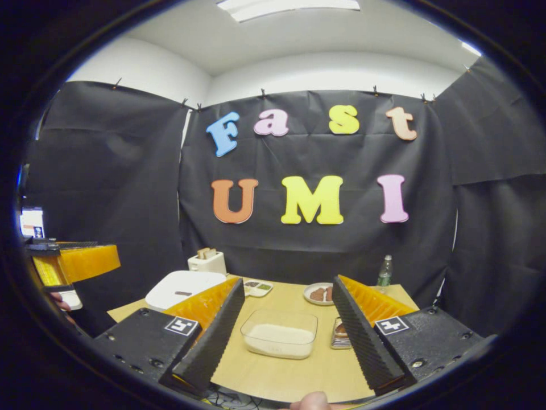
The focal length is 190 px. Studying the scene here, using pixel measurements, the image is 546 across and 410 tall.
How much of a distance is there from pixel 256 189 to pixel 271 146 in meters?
0.338

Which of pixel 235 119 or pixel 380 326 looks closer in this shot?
pixel 380 326

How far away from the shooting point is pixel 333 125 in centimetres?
104.7

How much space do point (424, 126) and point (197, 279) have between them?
1.634 metres

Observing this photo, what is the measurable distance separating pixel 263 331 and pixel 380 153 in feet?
3.881

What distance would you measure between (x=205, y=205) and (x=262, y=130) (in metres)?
0.687

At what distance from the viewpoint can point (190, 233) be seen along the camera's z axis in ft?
3.703

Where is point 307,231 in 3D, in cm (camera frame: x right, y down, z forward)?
(19.7, 17.0, 100.6)

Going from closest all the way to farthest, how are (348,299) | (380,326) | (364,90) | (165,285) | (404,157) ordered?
(380,326), (348,299), (165,285), (404,157), (364,90)

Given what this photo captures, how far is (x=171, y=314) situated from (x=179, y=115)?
1.491m

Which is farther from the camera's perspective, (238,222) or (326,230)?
(238,222)

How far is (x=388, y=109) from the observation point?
3.101 feet

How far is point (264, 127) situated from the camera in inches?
44.87

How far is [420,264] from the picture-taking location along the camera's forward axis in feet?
2.515

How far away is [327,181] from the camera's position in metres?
1.021

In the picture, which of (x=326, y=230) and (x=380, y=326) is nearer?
(x=380, y=326)

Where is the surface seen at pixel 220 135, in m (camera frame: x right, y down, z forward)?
(-0.374, -0.556, 1.170)

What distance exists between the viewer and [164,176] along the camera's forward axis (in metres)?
1.067

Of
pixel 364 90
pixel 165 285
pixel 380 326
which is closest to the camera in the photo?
pixel 380 326

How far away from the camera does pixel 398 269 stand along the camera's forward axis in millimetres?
812

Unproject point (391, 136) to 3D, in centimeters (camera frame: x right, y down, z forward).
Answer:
(75.4, -51.4, 92.0)

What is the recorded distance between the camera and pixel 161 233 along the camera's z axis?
103.8 centimetres

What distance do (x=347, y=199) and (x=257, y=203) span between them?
20.88 inches
